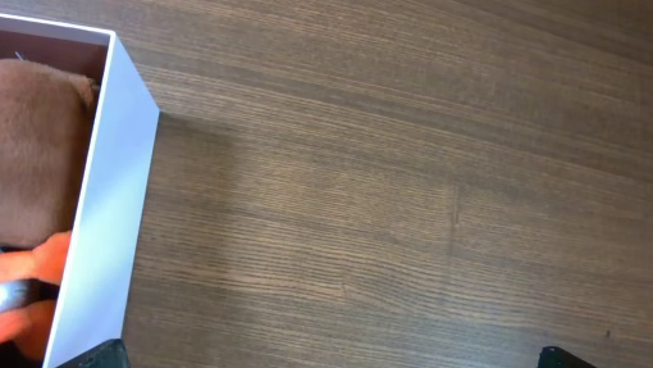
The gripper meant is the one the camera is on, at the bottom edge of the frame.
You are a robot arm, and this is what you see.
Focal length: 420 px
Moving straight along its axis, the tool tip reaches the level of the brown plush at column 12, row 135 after 12 centimetres.
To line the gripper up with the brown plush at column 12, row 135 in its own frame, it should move 16 centimetres left and 2 centimetres up.
